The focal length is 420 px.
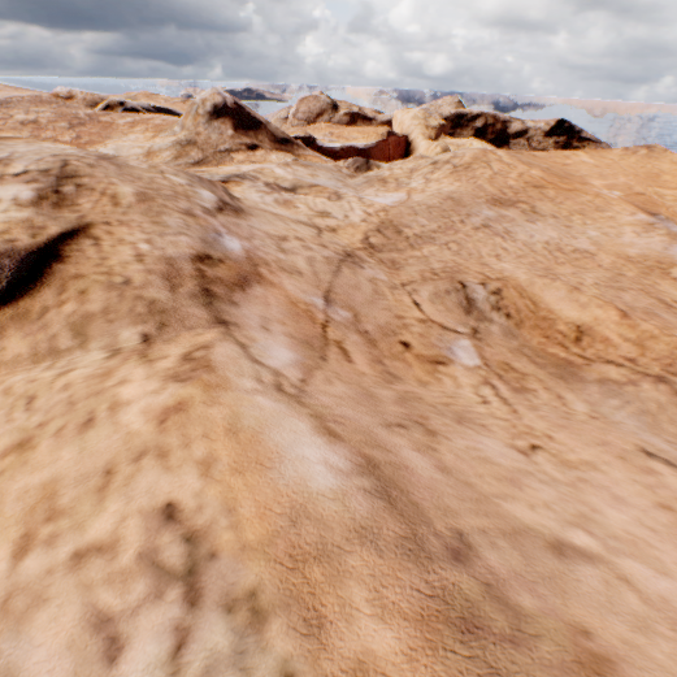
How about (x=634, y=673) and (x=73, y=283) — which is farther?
(x=73, y=283)

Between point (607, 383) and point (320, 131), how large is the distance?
39.5 m

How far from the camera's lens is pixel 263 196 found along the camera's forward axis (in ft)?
29.2

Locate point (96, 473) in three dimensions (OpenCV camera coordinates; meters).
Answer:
(-1.38, 0.77, 2.29)

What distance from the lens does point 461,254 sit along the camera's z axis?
827cm

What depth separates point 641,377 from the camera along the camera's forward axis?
225 inches

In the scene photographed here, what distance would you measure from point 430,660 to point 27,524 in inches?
82.8

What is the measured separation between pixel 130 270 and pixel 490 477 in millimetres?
3790

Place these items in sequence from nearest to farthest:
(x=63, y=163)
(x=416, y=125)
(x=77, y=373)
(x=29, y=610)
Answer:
(x=29, y=610), (x=77, y=373), (x=63, y=163), (x=416, y=125)

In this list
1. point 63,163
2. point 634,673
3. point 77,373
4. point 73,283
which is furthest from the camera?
point 63,163

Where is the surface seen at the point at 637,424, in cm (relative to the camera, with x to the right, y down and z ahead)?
(344, 99, 507)

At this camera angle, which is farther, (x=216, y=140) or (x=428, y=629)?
(x=216, y=140)

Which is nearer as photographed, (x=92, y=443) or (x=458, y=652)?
(x=458, y=652)

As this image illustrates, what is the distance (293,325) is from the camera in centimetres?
454

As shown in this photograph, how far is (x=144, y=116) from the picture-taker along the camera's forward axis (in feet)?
75.5

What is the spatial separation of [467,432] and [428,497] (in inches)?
58.1

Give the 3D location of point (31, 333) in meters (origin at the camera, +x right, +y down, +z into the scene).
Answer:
(-2.81, -0.05, 3.63)

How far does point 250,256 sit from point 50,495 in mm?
3789

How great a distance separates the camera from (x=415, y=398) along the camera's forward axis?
13.7 feet

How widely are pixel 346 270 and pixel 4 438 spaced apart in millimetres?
4899

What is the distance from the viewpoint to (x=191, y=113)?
19.7 m

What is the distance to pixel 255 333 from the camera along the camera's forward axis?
13.2 ft

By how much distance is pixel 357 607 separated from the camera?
1.75 meters
